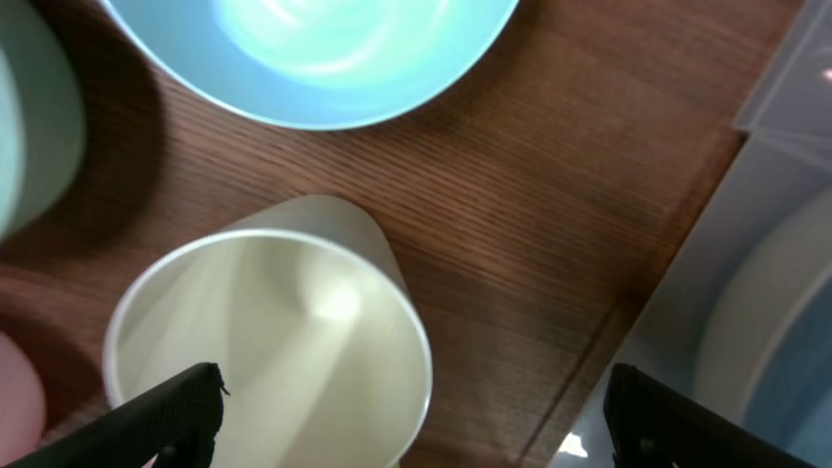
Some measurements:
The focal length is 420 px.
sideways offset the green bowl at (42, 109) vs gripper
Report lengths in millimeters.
116 mm to the left
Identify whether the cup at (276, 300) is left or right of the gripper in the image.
left
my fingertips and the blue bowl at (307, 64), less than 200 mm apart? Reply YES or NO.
YES
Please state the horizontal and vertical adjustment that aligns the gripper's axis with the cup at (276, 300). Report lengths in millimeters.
59 mm to the left and 31 mm down
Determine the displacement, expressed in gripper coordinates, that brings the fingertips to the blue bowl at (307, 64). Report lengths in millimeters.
41 mm to the left, 60 mm up and 99 mm forward
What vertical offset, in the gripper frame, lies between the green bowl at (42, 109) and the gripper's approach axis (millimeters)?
50 mm up
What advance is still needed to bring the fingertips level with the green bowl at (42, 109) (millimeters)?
62 mm
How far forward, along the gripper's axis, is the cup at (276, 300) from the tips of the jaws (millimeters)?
77 mm
